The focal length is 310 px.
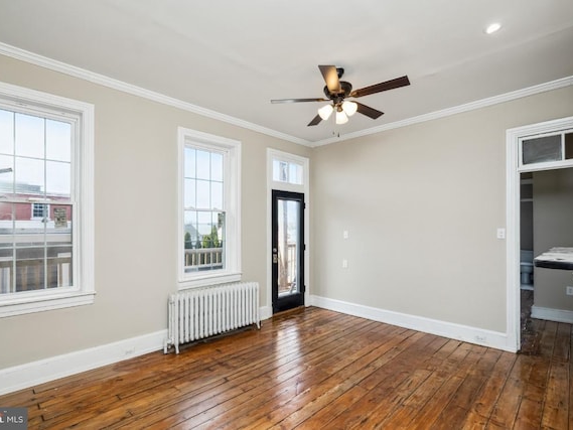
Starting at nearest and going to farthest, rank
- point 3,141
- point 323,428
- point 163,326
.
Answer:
point 323,428 → point 3,141 → point 163,326

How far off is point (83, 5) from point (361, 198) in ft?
13.1

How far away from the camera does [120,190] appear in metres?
3.27

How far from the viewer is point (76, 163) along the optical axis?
3068 millimetres

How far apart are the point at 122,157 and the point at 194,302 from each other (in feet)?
6.02

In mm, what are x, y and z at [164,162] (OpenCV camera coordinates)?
(-1443, -619, 3626)

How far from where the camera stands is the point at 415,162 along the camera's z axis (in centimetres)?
433

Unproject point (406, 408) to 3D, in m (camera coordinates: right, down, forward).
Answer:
(0.94, 1.53, 2.46)

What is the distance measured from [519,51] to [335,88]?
1617mm

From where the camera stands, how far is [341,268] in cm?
512

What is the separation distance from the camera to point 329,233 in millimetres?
5299

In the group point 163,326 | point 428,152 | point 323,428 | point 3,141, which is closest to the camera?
point 323,428

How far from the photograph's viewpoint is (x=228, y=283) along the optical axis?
167 inches

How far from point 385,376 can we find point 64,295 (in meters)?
3.14

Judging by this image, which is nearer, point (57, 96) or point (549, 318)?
point (57, 96)

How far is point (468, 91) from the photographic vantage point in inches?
137

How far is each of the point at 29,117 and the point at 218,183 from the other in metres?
2.12

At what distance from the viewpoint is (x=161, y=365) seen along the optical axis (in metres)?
3.15

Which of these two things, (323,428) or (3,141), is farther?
(3,141)

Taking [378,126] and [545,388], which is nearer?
[545,388]

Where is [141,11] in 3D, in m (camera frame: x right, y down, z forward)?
(-1.03, -1.44, 2.17)

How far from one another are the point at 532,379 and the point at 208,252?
3.71 m

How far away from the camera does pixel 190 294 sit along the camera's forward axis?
365 centimetres
